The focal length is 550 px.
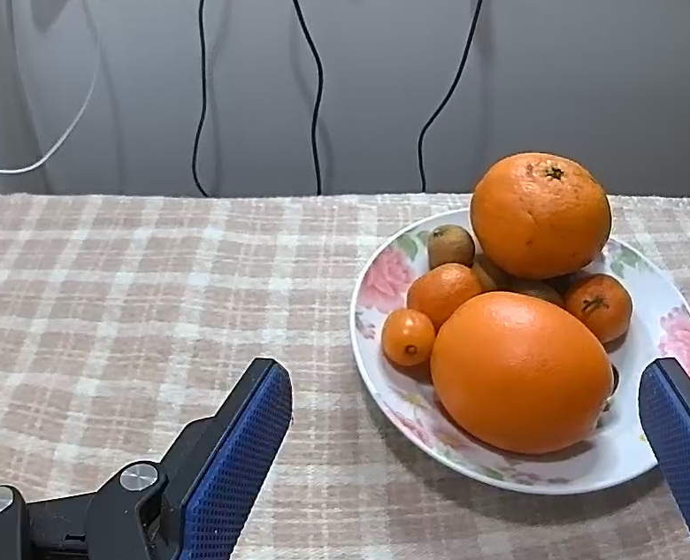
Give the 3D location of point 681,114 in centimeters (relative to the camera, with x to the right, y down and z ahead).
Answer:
(37.6, -18.5, 50.9)

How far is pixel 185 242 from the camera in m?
0.33

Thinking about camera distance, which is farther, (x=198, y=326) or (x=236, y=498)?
(x=198, y=326)

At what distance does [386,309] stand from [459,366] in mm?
67

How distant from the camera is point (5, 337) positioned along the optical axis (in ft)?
0.90

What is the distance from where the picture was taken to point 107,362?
0.27 meters

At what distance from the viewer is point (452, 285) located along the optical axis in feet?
0.81

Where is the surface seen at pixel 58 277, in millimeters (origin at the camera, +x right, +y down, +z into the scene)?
(-181, 3, 309)

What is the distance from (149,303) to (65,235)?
95mm

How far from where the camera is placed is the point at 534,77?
1.603ft

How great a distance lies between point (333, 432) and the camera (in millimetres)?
246

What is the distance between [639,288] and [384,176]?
0.34 metres

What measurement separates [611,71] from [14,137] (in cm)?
63.6

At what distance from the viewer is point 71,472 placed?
22.2 cm

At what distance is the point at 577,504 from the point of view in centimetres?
21.1

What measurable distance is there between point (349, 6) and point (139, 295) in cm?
31.1

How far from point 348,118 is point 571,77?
23.1 cm

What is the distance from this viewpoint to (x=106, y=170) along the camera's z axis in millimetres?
558

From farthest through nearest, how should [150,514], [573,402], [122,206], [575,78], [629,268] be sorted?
1. [575,78]
2. [122,206]
3. [629,268]
4. [573,402]
5. [150,514]

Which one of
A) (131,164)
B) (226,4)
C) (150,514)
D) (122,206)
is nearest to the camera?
(150,514)

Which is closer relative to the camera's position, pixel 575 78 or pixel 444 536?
pixel 444 536

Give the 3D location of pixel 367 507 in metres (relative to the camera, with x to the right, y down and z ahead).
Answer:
(0.006, 0.097, 0.219)

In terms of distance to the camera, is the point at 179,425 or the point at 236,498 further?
the point at 179,425
